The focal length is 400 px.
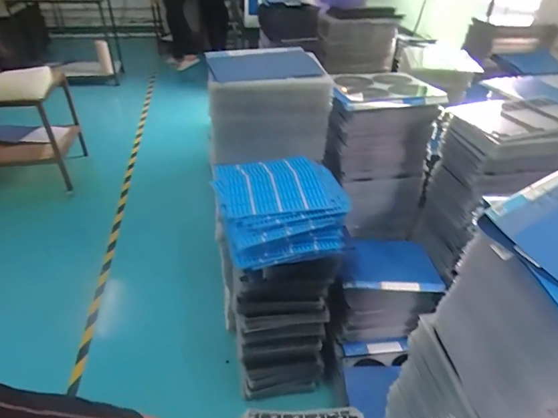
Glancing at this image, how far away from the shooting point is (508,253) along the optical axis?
0.443 meters

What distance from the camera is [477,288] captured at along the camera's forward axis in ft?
1.911

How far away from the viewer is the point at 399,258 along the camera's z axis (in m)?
1.373

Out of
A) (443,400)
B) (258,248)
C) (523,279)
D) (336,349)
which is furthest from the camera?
(336,349)

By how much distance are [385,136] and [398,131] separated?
39 millimetres

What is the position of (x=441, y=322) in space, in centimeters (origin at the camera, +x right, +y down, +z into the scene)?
(26.7, 18.8, 65.1)

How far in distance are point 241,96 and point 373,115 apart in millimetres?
378

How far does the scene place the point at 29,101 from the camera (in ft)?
6.689

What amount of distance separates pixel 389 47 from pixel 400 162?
1405 mm

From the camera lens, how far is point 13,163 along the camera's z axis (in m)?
2.161

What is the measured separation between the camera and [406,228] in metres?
1.391

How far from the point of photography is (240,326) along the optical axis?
118.2 cm

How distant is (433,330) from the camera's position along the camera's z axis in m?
0.669

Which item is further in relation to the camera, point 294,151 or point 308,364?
point 308,364

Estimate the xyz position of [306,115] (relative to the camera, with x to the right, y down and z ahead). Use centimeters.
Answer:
(7.9, -26.5, 112.3)

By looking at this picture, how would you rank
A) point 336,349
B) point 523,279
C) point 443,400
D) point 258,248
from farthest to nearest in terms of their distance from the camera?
point 336,349, point 258,248, point 443,400, point 523,279

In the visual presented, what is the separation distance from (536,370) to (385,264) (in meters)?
0.890

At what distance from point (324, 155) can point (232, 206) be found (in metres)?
0.366

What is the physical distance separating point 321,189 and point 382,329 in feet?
1.806

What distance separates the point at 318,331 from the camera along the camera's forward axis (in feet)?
4.043

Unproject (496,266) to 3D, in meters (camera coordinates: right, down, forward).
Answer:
(0.299, 0.079, 0.544)

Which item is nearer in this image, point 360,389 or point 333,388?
point 360,389

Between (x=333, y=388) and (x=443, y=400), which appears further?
(x=333, y=388)
